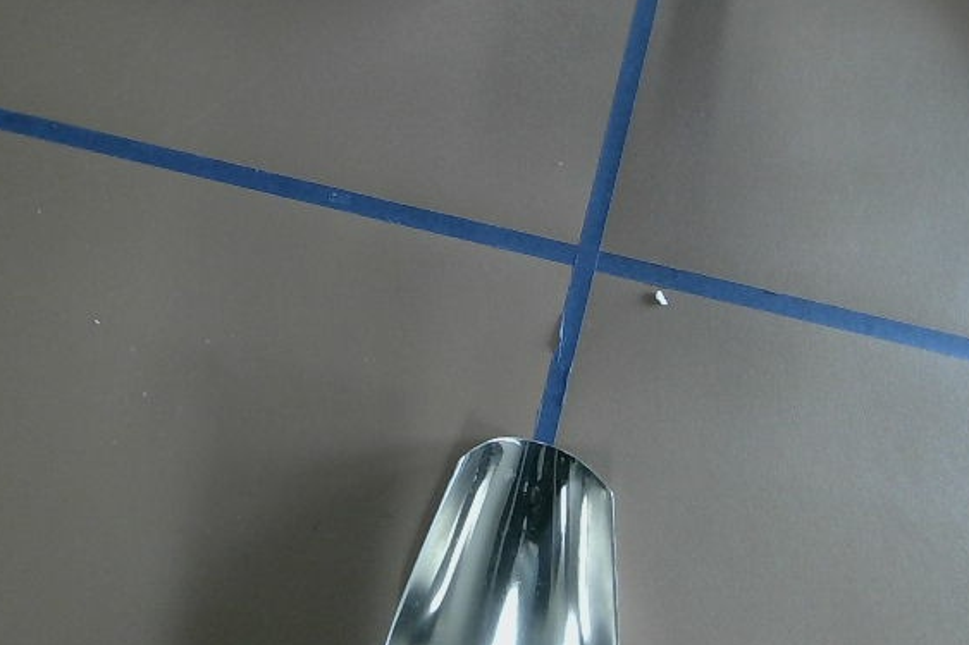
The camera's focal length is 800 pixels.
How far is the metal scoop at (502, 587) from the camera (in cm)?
35.0
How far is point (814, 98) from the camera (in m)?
0.385
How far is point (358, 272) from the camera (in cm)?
37.4
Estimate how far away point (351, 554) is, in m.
0.364
